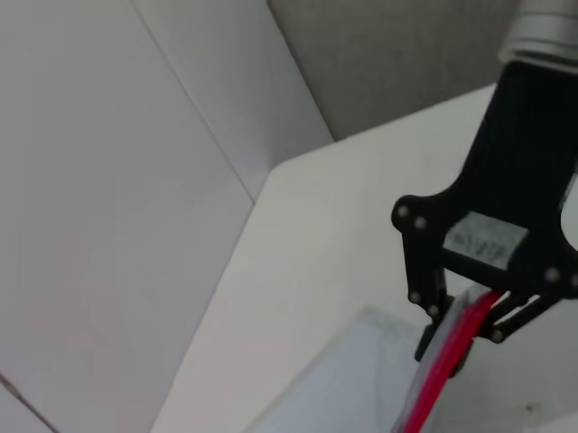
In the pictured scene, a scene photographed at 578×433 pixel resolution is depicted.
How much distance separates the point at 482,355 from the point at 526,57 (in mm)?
211

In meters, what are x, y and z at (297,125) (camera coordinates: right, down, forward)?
(0.022, -0.141, 0.832)

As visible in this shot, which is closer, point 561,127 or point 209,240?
point 561,127

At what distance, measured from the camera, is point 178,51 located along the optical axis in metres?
0.614

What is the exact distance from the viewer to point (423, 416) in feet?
0.633

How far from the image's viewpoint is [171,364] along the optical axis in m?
0.513

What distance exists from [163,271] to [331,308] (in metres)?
0.177

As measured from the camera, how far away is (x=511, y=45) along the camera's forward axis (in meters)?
0.186

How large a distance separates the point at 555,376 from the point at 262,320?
246mm

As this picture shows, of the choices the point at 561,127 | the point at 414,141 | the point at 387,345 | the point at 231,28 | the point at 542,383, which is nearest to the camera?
the point at 561,127

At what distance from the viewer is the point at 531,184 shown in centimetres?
19.0

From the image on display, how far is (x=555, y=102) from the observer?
7.18 inches

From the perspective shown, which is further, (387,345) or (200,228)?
(200,228)

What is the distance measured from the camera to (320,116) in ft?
2.988

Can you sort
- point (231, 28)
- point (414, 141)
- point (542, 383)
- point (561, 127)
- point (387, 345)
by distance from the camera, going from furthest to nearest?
point (231, 28), point (414, 141), point (387, 345), point (542, 383), point (561, 127)

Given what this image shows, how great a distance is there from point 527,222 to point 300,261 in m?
0.344

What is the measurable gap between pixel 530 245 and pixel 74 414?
14.12 inches

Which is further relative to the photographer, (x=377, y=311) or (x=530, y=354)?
(x=377, y=311)

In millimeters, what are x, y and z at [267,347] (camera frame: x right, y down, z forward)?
(-12, 106, 452)

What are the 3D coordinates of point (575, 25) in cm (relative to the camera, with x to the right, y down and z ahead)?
(9.3, -6.1, 17.5)

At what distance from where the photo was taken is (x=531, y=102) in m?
0.186

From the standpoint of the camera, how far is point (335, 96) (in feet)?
2.864

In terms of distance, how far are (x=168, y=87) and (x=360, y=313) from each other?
326 millimetres
